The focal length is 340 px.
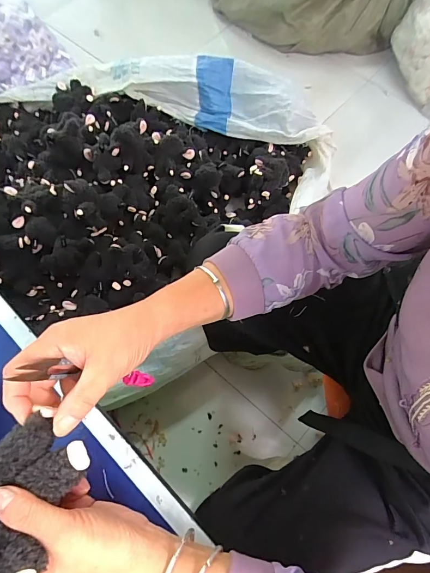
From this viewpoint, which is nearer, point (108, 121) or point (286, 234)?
point (286, 234)

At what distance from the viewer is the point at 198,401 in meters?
0.878

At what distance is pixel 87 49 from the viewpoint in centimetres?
144.0

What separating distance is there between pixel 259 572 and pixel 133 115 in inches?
47.51

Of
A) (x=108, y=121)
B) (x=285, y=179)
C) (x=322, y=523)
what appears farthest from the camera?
(x=108, y=121)

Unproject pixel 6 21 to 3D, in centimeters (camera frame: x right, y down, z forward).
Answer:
(-57.9, -73.6, 110.3)

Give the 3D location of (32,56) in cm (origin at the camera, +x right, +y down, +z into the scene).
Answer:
(-53.8, -68.0, 115.7)

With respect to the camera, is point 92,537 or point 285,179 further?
point 285,179

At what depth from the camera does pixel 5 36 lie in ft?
3.660

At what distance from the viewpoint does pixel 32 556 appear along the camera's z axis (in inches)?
8.83

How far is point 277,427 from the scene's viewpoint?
81.9cm

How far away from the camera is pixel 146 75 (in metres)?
1.091

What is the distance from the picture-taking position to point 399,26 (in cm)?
118.0

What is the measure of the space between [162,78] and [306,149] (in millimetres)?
474

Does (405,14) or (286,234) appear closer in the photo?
(286,234)

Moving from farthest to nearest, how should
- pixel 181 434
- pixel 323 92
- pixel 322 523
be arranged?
1. pixel 323 92
2. pixel 181 434
3. pixel 322 523

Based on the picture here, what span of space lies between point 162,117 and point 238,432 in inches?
37.92

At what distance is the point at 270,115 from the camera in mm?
1027

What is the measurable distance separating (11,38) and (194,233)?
78.9 centimetres

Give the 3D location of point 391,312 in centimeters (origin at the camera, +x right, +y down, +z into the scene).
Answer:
(26.1, 4.0, 47.4)

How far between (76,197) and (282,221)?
639 millimetres

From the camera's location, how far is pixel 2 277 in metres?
0.867

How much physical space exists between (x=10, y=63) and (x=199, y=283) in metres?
1.179
